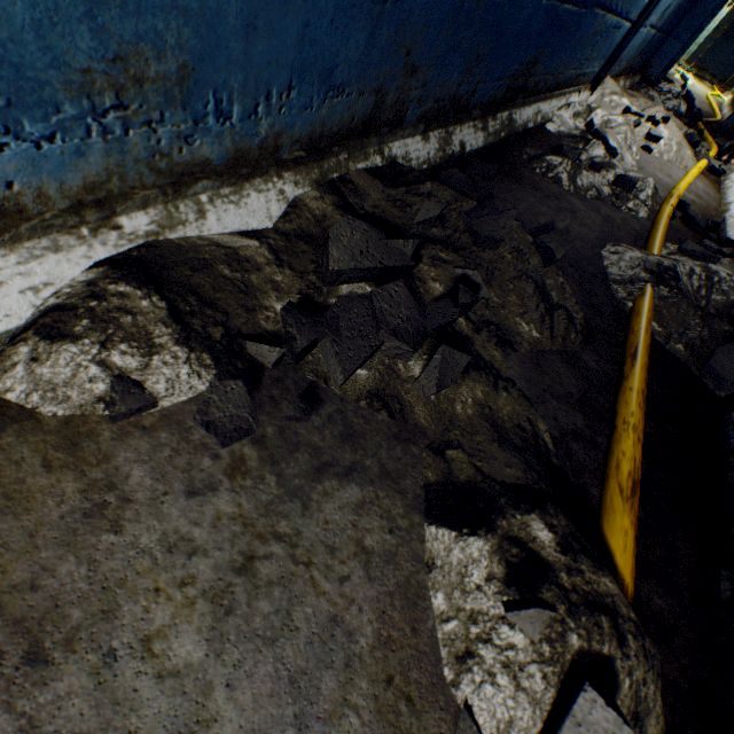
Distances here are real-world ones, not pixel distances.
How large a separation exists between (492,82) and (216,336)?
6.02 feet

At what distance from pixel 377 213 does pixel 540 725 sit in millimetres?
1289

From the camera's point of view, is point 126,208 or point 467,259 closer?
point 126,208

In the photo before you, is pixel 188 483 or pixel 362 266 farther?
pixel 362 266

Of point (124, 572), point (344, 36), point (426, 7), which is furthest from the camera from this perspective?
point (426, 7)

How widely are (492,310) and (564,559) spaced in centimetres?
75

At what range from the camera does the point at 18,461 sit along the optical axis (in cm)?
59

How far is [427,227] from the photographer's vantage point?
128cm

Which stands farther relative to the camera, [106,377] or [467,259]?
[467,259]

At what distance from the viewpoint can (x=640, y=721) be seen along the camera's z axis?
26.1 inches

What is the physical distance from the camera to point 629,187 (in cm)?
225

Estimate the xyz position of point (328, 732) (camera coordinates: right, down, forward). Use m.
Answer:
(-0.06, 0.54, 0.54)

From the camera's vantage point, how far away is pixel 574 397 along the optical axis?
1149 mm

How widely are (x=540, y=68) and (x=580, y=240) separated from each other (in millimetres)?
1106

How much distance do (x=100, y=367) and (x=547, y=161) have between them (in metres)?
2.47

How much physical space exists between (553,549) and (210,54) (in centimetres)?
113

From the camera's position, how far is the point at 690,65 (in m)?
12.0

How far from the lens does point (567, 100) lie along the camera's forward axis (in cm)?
296

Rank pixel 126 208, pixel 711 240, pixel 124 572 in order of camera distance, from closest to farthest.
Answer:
pixel 124 572 → pixel 126 208 → pixel 711 240

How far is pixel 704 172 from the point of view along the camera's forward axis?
3.90m

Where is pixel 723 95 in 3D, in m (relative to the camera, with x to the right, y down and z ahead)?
(10.85, -8.26, 11.18)

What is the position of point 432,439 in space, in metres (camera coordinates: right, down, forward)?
(0.16, 0.18, 0.88)

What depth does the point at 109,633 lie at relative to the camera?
52 centimetres
